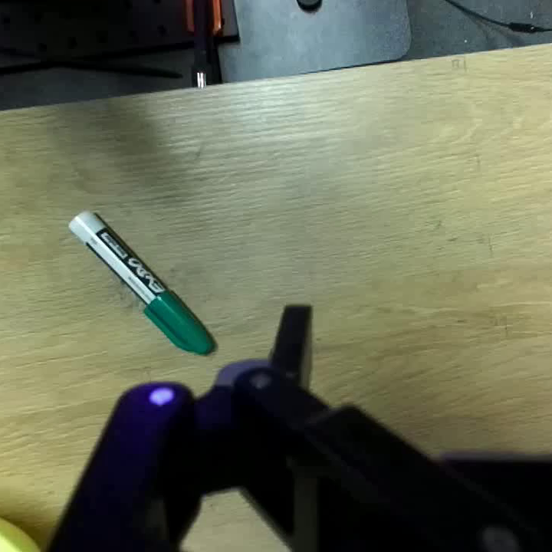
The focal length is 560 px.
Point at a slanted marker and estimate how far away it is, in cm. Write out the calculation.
Position in the image: (143, 284)
Opposite edges: (76, 215), (208, 354)
Size in the image = √((208 − 76)² + (354 − 215)²) = 192 px
Real size ≈ 13.0 cm
Distance = focal length × real size / size in the image = 560 × 13.0 / 192 = 37.9 cm
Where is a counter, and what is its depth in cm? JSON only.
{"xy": [426, 192], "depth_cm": 41.2}
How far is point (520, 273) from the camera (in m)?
0.42
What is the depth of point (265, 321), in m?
0.41
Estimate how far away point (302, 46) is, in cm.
52.3
